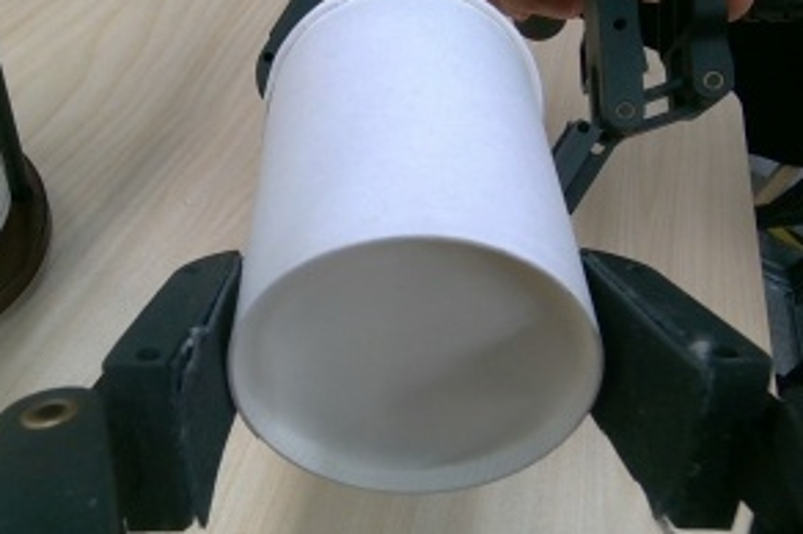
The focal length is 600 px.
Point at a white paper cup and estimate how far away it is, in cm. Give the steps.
Position in the image: (419, 350)
Edges: (242, 276), (561, 201)
Apparent size = sqrt((561 - 242)^2 + (276 - 201)^2) = 328 px
Real size: about 4.8 cm
Distance from the camera = focal length * real size / apparent size = 600 * 4.8 / 328 = 8.8 cm
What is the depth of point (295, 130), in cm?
9.7
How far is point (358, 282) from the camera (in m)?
0.077
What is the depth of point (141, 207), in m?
0.249
